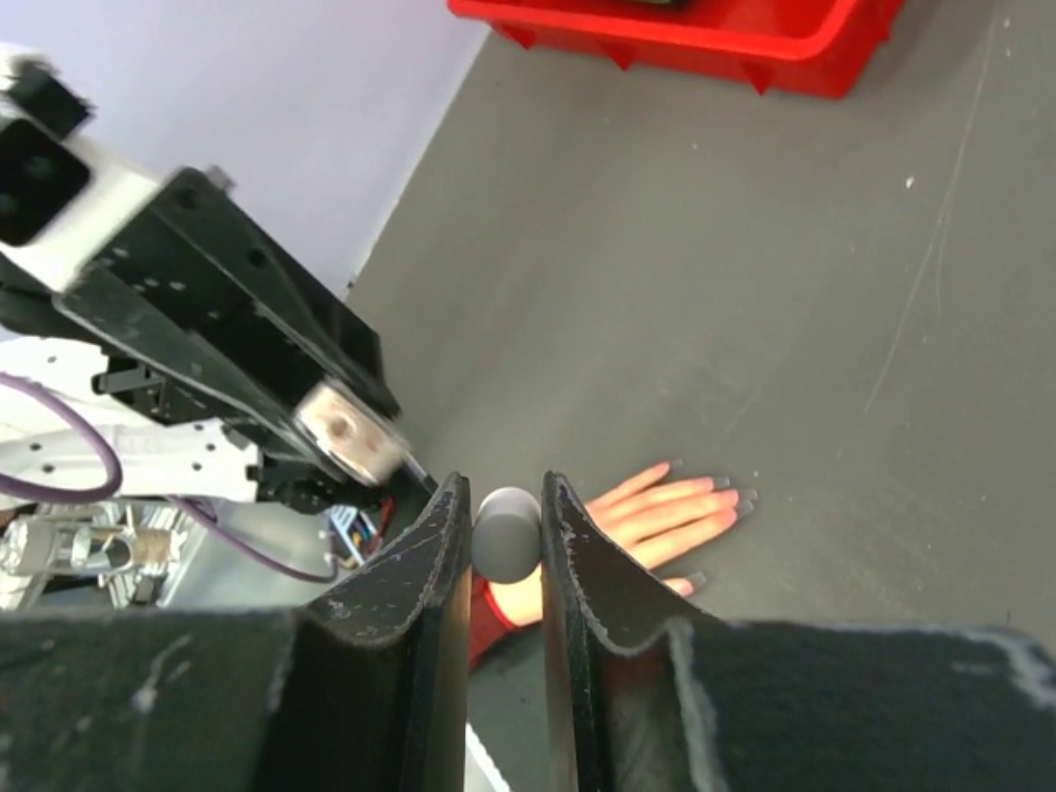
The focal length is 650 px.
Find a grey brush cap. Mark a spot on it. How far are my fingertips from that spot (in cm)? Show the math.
Where the fingertips would meet: pixel (511, 489), depth: about 14.9 cm
Grey brush cap: pixel (509, 530), depth: about 13.4 cm
Ahead = object depth - fingertip depth = 13.4 - 14.9 = -1.5 cm
Right of the fingertips: about 0.0 cm
Down from the fingertips: about 0.7 cm
Total distance = sqrt(ahead^2 + right^2 + down^2) = sqrt((-1.5)^2 + 0.0^2 + 0.7^2) = 1.7 cm
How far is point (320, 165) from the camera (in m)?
0.765
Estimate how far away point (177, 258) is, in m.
0.249
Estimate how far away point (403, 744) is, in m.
0.058
